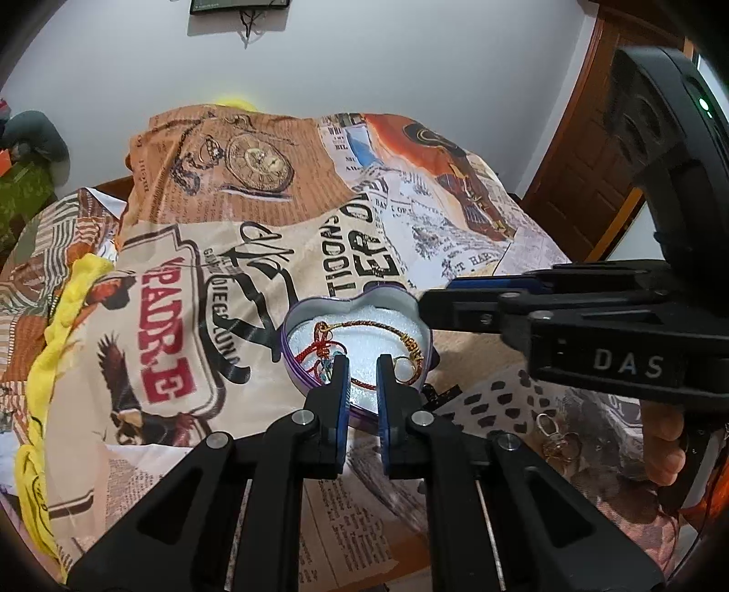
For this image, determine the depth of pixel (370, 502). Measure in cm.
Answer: 12.8
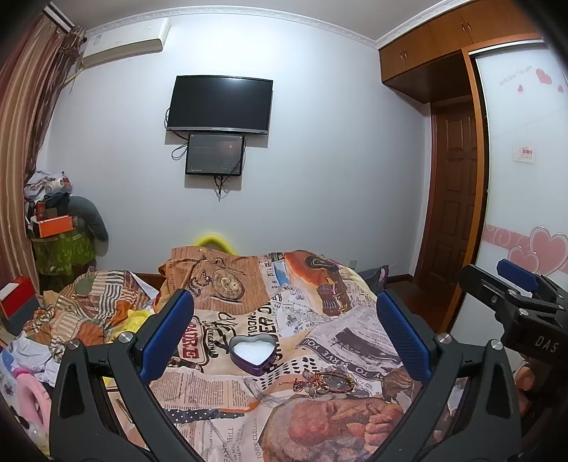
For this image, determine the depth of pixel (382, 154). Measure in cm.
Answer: 174.7
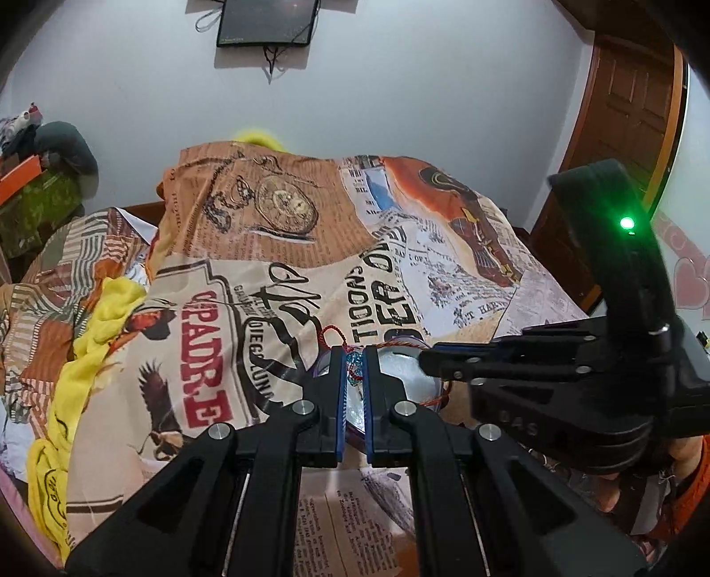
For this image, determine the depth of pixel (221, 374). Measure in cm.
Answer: 18.5
